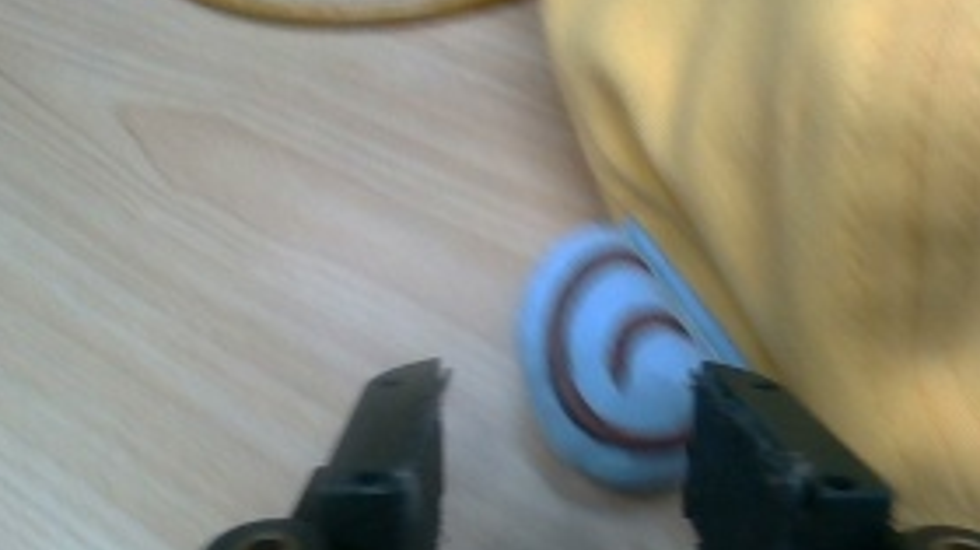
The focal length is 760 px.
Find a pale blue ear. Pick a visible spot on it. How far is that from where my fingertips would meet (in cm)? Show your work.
Where the fingertips would meet: pixel (552, 436), depth ~ 11.2 cm
Pale blue ear: pixel (621, 331), depth ~ 12.3 cm
Ahead = object depth - fingertip depth = 12.3 - 11.2 = 1.1 cm
Right of the fingertips ~ 1.2 cm
Down from the fingertips ~ -1.6 cm
Straight-line distance = sqrt(ahead**2 + right**2 + down**2) = sqrt(1.1**2 + 1.2**2 + (-1.6)**2) = 2.3 cm
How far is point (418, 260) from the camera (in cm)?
15.5
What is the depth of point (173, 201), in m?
0.164
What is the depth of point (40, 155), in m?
0.172
